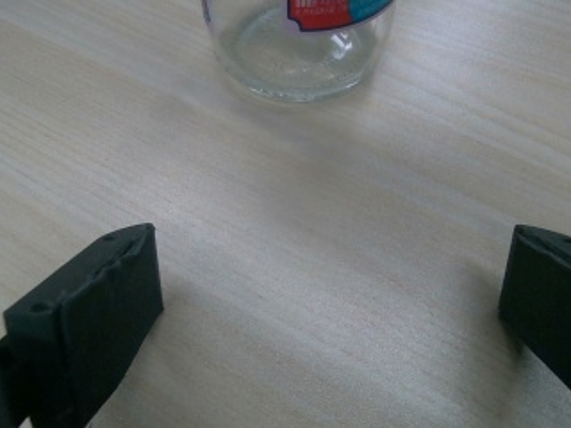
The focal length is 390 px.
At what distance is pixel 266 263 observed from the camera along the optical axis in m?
0.113

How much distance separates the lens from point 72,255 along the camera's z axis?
0.377 ft

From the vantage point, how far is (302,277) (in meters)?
0.111

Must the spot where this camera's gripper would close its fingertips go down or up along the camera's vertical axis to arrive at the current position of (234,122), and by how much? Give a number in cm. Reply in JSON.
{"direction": "up", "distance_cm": 3.9}

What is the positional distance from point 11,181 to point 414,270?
0.130 m

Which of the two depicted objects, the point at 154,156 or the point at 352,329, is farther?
the point at 154,156

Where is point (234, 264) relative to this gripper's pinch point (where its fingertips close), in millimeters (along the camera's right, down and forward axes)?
(-26, 8, 1)

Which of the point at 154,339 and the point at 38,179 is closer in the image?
the point at 154,339

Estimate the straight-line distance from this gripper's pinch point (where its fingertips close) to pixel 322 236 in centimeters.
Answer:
0.4

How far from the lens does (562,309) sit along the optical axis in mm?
68

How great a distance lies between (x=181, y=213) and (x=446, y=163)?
87 mm

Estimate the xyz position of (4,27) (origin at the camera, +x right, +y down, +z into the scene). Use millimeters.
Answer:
(-115, -77, 161)

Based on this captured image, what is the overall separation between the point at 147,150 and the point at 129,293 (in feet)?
0.226

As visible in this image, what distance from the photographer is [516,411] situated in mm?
94

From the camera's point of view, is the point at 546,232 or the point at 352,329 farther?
the point at 352,329

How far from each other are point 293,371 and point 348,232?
42 mm

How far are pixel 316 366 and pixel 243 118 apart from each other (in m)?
0.085

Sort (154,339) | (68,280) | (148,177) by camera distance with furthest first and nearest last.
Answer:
(148,177)
(154,339)
(68,280)

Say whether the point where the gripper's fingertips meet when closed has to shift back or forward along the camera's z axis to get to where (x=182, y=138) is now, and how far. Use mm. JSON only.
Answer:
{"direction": "forward", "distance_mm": 21}

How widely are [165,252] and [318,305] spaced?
0.047 metres

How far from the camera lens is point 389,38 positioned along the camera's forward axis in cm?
15.3

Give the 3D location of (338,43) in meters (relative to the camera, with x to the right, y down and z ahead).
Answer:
(0.016, -0.052, 0.117)

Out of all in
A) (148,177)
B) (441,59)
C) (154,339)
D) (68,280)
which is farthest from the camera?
(441,59)

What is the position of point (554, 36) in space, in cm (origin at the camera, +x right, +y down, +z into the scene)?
(10.8, -7.2, 15.3)

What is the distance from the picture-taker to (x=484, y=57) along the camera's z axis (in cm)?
14.8

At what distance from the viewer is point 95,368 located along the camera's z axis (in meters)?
0.066

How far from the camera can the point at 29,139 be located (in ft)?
0.441
